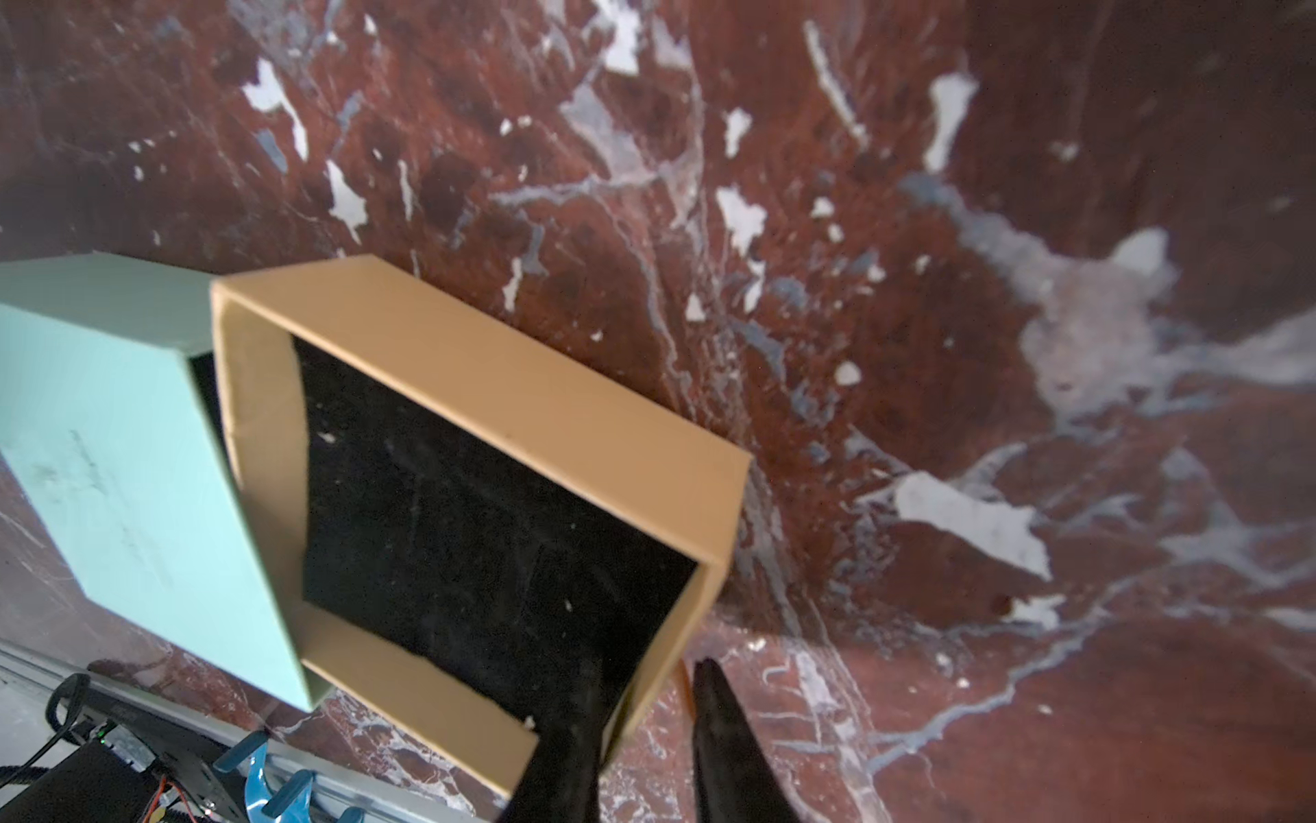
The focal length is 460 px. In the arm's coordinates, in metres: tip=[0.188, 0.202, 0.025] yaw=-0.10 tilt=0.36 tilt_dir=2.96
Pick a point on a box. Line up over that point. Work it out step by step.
Box: at (637, 461)
Going straight down, the gripper lands at: (646, 677)
Gap right in the picture ≈ -0.001 m
Gap up in the picture ≈ 0.048 m
Picture right, in the arm's axes = (cos(yaw), sin(yaw)) = (cos(-0.10), sin(-0.10)) = (0.995, -0.100)
Picture up, in the arm's axes = (-sin(yaw), cos(yaw)) = (0.100, 0.995)
Move = gap right * picture right + gap up * picture up = -0.001 * (0.995, -0.100) + 0.048 * (0.100, 0.995) = (0.004, 0.048) m
Target = tip + move = (0.188, 0.202) + (0.004, 0.048) = (0.192, 0.250) m
Length of the move = sqrt(0.004^2 + 0.048^2) = 0.048 m
Lined up before the move (within 0.02 m)? 0.048 >= 0.02, so no
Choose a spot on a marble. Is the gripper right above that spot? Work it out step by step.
Marble: at (1030, 324)
Going straight down, the gripper lands at: (646, 677)
Gap right in the picture ≈ 0.050 m
Gap up in the picture ≈ 0.069 m
Picture right, in the arm's axes = (cos(yaw), sin(yaw)) = (cos(-0.10), sin(-0.10)) = (0.995, -0.100)
Picture up, in the arm's axes = (-sin(yaw), cos(yaw)) = (0.100, 0.995)
Move = gap right * picture right + gap up * picture up = 0.050 * (0.995, -0.100) + 0.069 * (0.100, 0.995) = (0.057, 0.064) m
Target = tip + move = (0.188, 0.202) + (0.057, 0.064) = (0.245, 0.266) m
Length of the move = sqrt(0.057^2 + 0.064^2) = 0.086 m
Lined up (within 0.02 m)? 0.086 >= 0.02, so no
